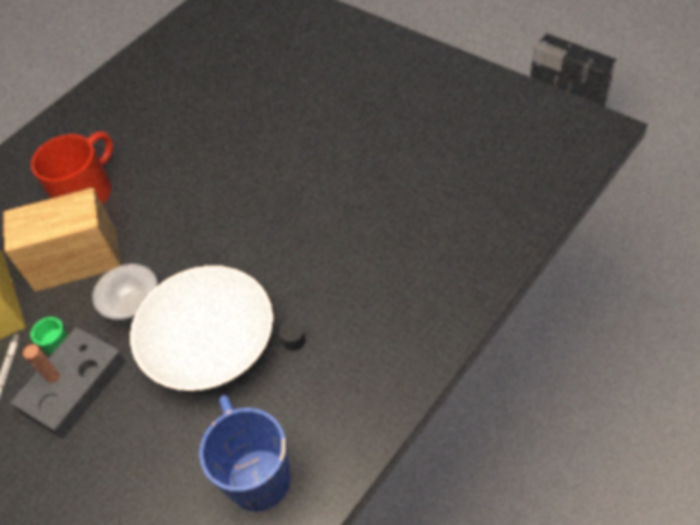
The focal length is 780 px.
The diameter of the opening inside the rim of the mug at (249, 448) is 8.2 cm.
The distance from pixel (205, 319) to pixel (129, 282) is 12.2 cm.
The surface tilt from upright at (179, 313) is 47 deg.
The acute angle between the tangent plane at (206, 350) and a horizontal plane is 0 deg.
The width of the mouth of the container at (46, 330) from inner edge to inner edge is 3.4 cm.
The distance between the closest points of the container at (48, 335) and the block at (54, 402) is 0.8 cm.
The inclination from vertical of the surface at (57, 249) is 0 deg.
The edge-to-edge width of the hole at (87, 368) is 2.5 cm.
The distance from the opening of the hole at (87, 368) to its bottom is 1.8 cm.
